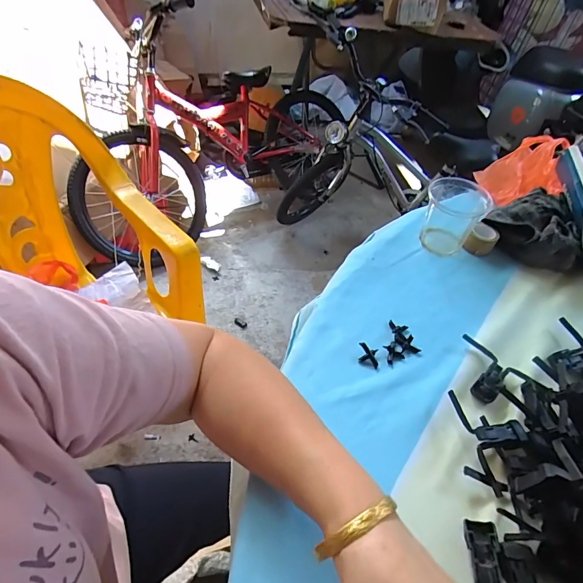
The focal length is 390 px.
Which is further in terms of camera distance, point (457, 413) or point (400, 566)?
point (457, 413)

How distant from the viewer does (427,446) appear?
328 mm

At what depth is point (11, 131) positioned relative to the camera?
0.798m

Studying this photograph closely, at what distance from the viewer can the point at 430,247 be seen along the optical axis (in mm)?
502

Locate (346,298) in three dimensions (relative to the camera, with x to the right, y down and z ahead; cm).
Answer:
(6.0, 0.8, 42.8)

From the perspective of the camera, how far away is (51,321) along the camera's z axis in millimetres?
209

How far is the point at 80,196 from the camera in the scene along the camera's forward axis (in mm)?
1404

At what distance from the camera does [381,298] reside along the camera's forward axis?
434 mm

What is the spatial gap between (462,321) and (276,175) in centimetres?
172.1

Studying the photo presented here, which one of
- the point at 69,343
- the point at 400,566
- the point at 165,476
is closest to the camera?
the point at 400,566

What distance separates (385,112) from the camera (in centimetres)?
257.5

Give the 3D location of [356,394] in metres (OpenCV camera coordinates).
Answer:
(0.059, 0.093, 0.352)

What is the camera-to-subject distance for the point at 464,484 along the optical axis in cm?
31.0

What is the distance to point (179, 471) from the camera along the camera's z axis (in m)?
0.579

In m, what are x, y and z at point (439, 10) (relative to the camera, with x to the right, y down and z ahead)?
(0.537, -1.021, 1.410)

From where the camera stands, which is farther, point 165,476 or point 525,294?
point 165,476

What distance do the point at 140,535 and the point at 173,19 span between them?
93.56 inches

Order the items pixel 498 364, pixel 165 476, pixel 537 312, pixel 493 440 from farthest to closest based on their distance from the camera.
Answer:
pixel 165 476
pixel 537 312
pixel 498 364
pixel 493 440

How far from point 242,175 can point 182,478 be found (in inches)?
58.95

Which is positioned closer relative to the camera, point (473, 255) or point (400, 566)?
point (400, 566)

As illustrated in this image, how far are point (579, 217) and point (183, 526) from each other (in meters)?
0.652

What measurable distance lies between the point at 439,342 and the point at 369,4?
5.645 feet

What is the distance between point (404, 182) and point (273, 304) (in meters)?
1.492
